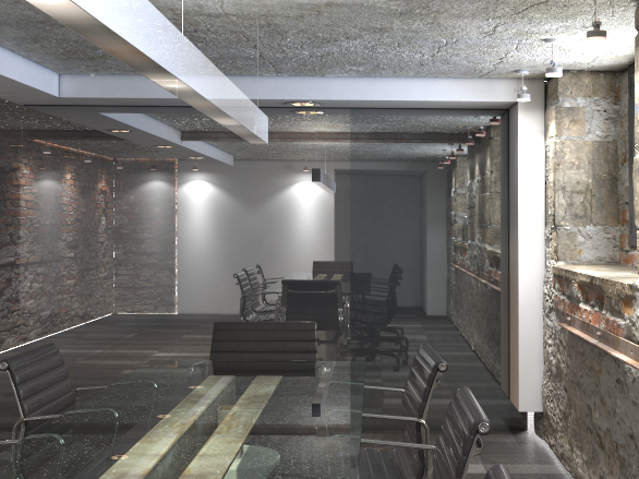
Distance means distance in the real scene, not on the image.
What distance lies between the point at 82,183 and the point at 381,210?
188cm

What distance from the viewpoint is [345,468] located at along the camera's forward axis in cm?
233

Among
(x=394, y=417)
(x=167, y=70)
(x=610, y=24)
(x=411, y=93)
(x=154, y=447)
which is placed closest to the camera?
(x=167, y=70)

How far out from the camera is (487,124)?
5990 millimetres

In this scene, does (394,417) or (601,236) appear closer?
(394,417)

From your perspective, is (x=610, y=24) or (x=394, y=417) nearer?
(x=394, y=417)

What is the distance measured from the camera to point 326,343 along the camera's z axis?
6.10 m

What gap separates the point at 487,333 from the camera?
6.01 m

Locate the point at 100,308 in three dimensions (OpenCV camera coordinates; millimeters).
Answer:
(-1362, 427, 6177)

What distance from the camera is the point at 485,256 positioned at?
600 centimetres

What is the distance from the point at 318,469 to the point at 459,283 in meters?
3.80

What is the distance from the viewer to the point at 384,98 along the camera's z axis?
5.64 metres

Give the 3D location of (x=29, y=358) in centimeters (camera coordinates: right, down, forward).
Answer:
(-100, 41, 345)

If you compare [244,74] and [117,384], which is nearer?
[117,384]

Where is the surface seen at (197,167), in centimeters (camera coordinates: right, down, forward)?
(-76, -45, 612)

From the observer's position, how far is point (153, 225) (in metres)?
6.15

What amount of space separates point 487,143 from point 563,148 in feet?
2.61

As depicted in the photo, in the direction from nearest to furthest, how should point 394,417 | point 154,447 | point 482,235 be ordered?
point 154,447, point 394,417, point 482,235

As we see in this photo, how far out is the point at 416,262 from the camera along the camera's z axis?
6030mm

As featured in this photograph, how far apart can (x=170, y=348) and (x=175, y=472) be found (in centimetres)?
389

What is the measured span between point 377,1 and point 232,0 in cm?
56

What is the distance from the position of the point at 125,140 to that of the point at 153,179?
300 mm

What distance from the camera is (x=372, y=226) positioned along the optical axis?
6.04m
